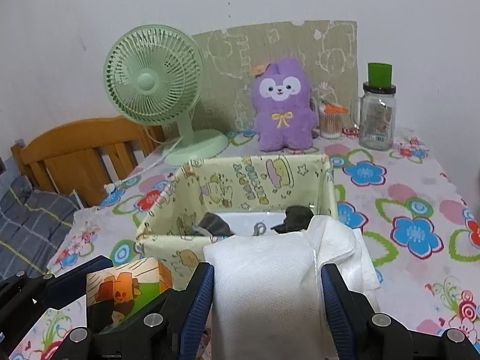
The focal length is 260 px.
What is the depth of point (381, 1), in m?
0.433
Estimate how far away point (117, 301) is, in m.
0.119
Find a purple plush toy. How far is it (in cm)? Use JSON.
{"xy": [286, 120], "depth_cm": 53.1}
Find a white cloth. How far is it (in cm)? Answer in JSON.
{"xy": [269, 327], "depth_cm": 10.6}
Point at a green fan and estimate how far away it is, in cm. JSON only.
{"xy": [154, 65], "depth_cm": 40.2}
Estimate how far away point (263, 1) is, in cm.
48.3
